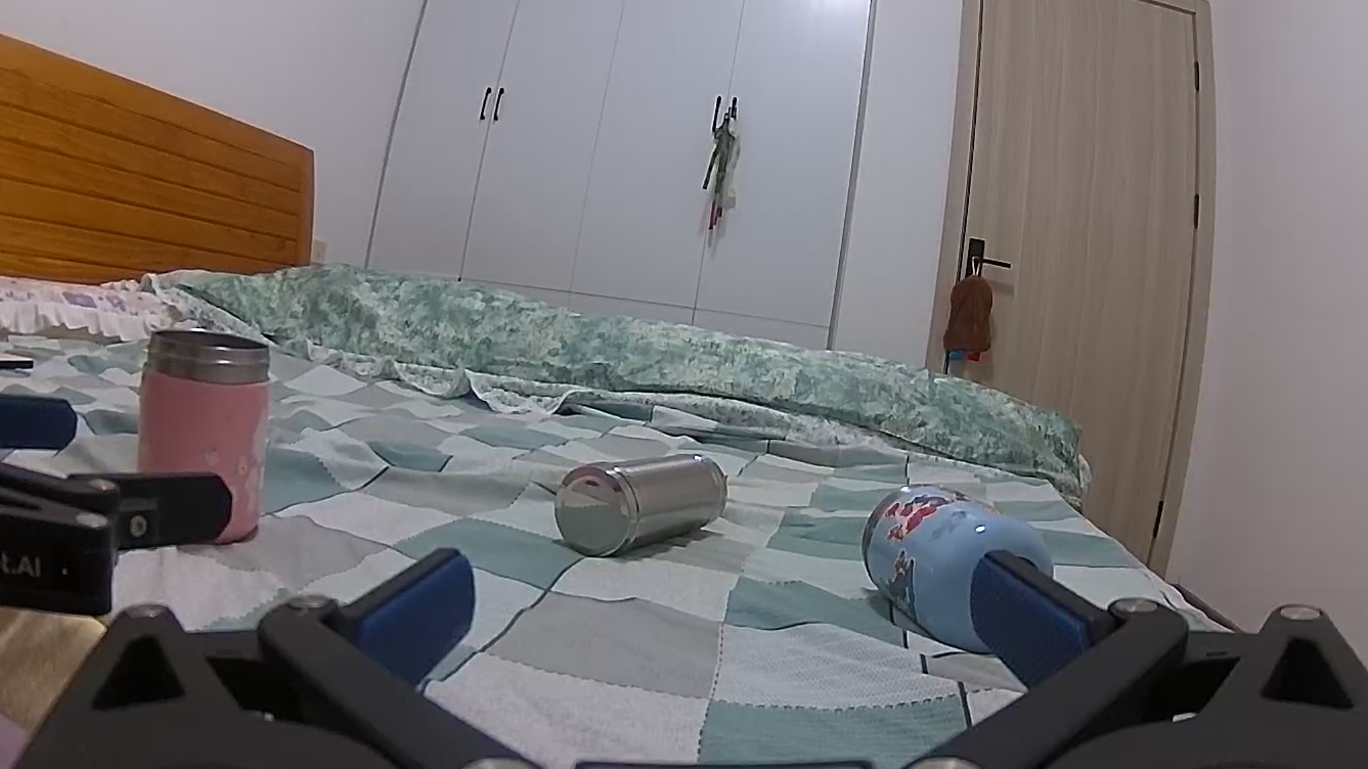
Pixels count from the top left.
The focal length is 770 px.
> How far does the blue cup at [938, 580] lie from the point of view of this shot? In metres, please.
Roughly 0.386 m from the viewpoint.
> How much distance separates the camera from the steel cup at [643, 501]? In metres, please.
0.507 m.
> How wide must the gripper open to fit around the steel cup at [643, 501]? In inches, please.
roughly 2.5 in
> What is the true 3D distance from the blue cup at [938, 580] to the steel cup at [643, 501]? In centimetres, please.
It's about 20.9 cm.
